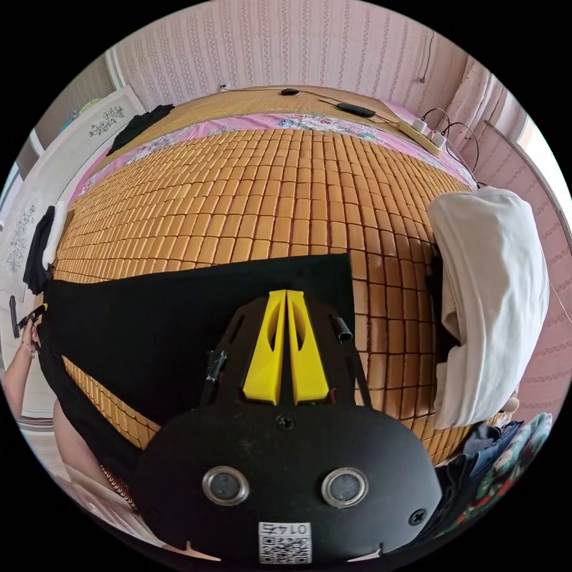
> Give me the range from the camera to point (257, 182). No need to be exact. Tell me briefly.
The camera is 21 centimetres from point (257, 182).
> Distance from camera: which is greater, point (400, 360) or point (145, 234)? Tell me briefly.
Probably point (145, 234).
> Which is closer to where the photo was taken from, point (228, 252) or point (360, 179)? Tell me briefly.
Point (228, 252), it seems.
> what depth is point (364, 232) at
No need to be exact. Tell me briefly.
Point (364, 232) sits about 18 centimetres away.
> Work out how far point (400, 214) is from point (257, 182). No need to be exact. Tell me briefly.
Around 21 centimetres.
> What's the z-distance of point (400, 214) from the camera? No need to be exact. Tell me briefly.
Somewhere near 19 centimetres.
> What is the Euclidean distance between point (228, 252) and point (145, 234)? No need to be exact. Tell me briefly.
Somewhere around 16 centimetres.
